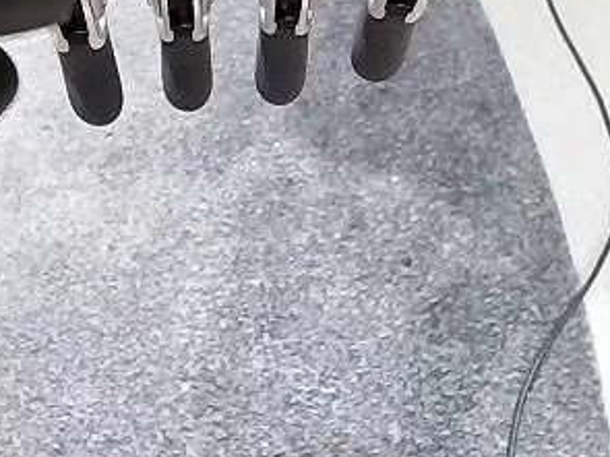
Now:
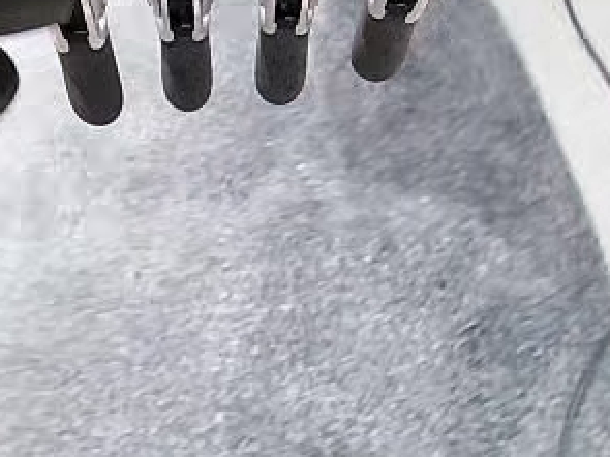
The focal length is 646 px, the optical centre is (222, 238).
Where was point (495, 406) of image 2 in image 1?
[452, 380]
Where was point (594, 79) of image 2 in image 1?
[565, 64]
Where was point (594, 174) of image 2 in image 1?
[560, 158]
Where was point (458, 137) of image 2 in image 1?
[430, 118]
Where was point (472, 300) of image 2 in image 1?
[436, 278]
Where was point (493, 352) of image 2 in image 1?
[453, 328]
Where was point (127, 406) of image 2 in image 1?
[95, 375]
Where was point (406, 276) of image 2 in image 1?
[374, 253]
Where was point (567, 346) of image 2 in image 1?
[525, 323]
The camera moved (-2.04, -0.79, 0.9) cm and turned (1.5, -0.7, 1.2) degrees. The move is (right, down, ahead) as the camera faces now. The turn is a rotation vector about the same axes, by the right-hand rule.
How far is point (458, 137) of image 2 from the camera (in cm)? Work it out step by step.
Same point in image 1: (430, 118)
Lens distortion: small
Corrected for the turn = (430, 118) rotated by (-1.5, 0.7, -1.2) degrees = (435, 131)
Shift in x = 435 − 458 = -23 px
Pixels from centre = 435 − 222 = 213 px
Depth = (focal length × move right − pixels from centre × move ahead) / shift = (646 × (-2.04) − 213 × 0.9) / (-23) = (-1317.84 − 191.7) / (-23) = -1509.54 / (-23) = 65.6 cm
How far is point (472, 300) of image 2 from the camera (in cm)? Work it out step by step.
Same point in image 1: (436, 278)
Lens distortion: small
Corrected for the turn = (436, 278) rotated by (-1.5, 0.7, -1.2) degrees = (446, 291)
Shift in x = 446 − 472 = -26 px
Pixels from centre = 446 − 222 = 224 px
Depth = (focal length × move right − pixels from centre × move ahead) / shift = (646 × (-2.04) − 224 × 0.9) / (-26) = (-1317.84 − 201.6) / (-26) = -1519.44 / (-26) = 58.4 cm
